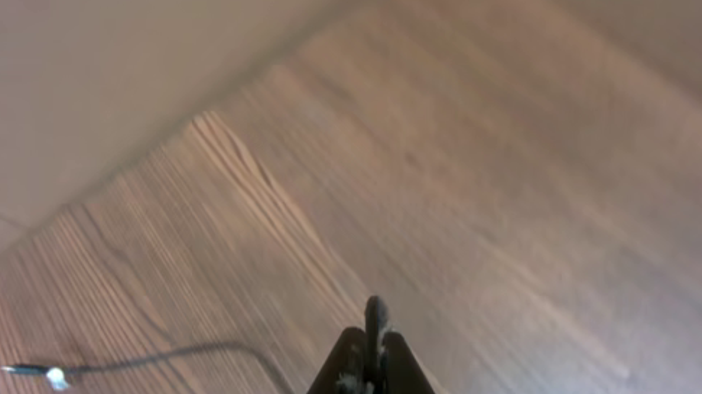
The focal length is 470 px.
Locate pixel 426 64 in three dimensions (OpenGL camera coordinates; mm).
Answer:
(85, 149, -518)

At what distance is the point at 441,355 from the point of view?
0.398m

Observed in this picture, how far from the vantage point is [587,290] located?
39.8 centimetres

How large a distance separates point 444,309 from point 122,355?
0.972ft

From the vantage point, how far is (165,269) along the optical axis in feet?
1.539

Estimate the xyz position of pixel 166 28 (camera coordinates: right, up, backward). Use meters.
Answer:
(-0.174, 0.160, -0.450)

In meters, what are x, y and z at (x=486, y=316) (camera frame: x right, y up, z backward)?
(0.118, -0.104, -0.404)

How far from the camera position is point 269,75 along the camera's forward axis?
54.4 centimetres

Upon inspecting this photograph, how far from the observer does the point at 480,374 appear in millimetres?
387

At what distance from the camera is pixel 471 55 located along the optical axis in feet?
1.686

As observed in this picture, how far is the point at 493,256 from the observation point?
0.423 meters

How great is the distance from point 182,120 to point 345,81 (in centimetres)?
18.8

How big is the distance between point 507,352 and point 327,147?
26.3 centimetres

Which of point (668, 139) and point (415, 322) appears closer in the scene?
point (415, 322)

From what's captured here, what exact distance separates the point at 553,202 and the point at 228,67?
0.379 metres

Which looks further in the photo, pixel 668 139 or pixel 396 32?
pixel 396 32

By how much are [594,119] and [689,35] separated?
4.31 inches

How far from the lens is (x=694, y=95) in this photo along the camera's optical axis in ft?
1.463

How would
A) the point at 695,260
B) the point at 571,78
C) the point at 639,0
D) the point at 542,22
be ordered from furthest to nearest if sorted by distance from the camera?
1. the point at 542,22
2. the point at 571,78
3. the point at 639,0
4. the point at 695,260

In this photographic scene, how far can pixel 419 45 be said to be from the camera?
53.0cm

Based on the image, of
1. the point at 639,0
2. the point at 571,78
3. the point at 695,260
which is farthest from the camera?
the point at 571,78

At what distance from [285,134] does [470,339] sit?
279 mm
